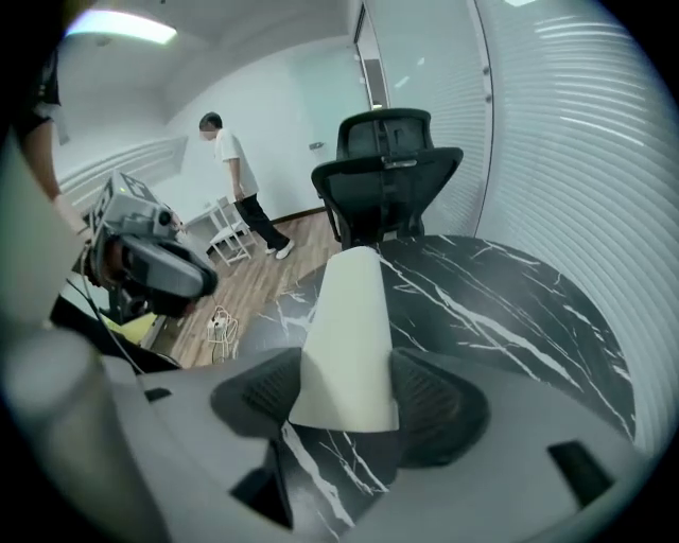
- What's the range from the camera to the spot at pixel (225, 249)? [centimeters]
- 225.7 cm.
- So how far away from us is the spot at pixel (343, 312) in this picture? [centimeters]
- 10.8 cm.
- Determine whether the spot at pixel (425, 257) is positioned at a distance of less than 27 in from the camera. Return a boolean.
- True
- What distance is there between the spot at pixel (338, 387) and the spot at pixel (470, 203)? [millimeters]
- 787 mm.
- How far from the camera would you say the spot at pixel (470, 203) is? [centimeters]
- 54.4 cm.
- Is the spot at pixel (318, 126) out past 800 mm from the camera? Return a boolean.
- True
